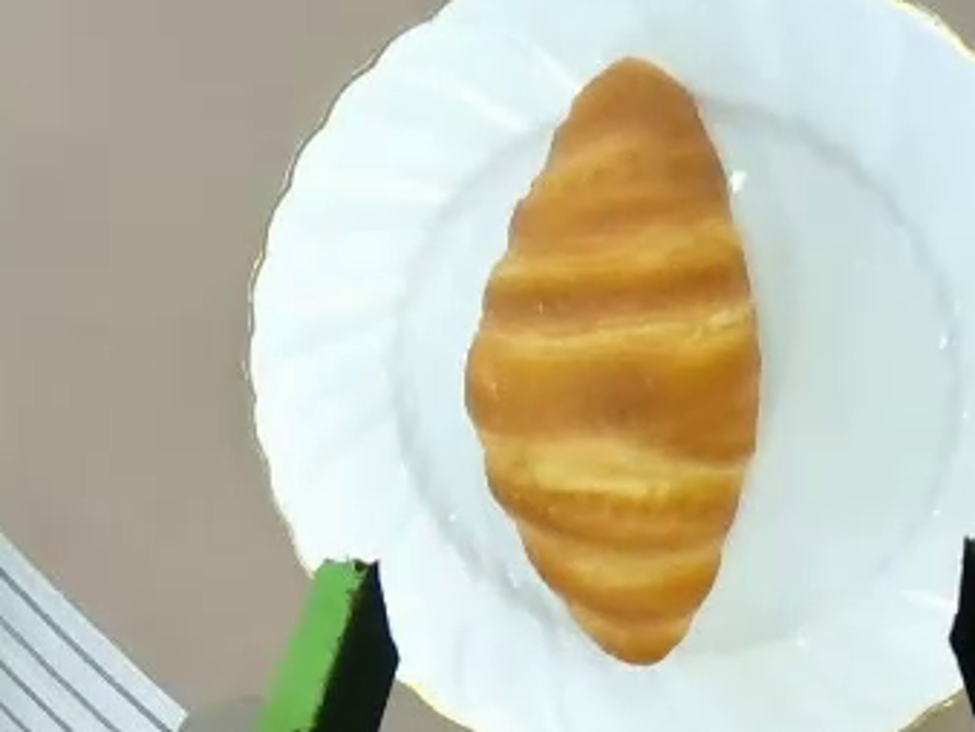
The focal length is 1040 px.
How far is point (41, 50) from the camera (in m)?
0.279
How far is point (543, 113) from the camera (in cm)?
25.1
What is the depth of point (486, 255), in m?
0.263
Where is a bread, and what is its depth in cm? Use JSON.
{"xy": [618, 355], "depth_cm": 21.9}
